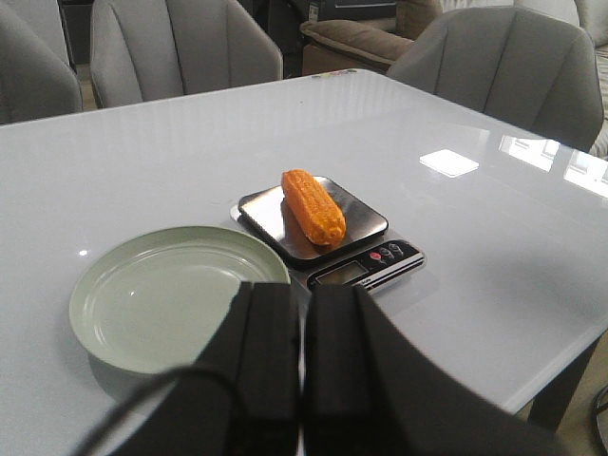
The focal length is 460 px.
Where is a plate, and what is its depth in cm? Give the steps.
Pixel: (150, 303)
Endpoints: (92, 354), (240, 232)
Size in pixels = √((240 − 92)² + (354 − 232)²) = 192 px
Physical size ≈ 19.1 cm
Depth = focal length × physical size ÷ size in pixels = 460 × 19.1 ÷ 192 = 45.8 cm
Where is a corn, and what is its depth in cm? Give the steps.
Pixel: (319, 218)
Endpoints: (295, 217), (330, 196)
Size in pixels = √((330 − 295)² + (217 − 196)²) = 41 px
Physical size ≈ 4.4 cm
Depth = focal length × physical size ÷ size in pixels = 460 × 4.4 ÷ 41 = 49.4 cm
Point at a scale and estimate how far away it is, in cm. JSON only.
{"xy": [372, 256], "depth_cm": 50.5}
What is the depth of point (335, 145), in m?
0.79
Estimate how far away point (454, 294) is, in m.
0.50
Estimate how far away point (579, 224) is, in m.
0.63
